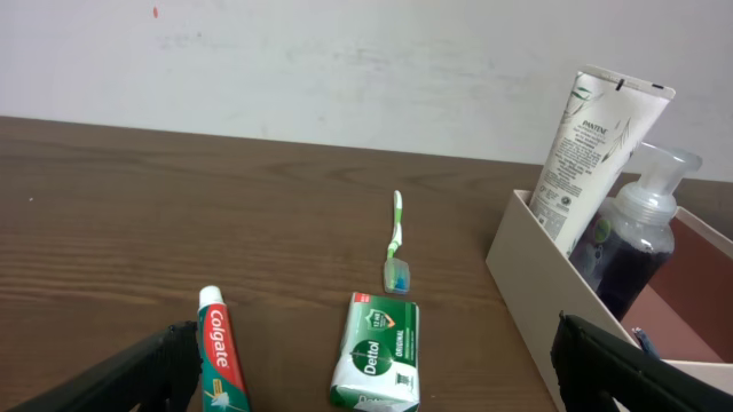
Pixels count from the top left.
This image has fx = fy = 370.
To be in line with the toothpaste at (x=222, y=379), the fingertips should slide 3.6 in left.
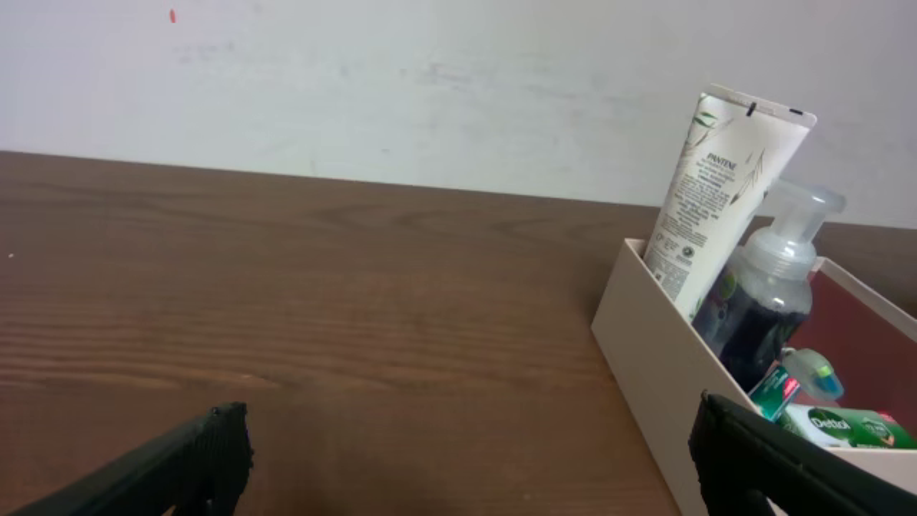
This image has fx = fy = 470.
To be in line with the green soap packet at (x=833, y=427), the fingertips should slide 9.8 in right.
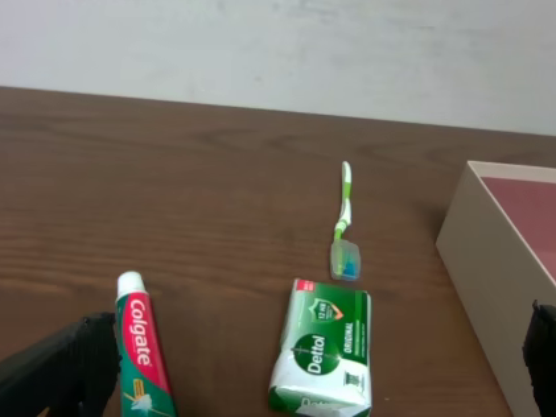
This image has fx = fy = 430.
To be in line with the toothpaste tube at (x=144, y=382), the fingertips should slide 3.7 in left.
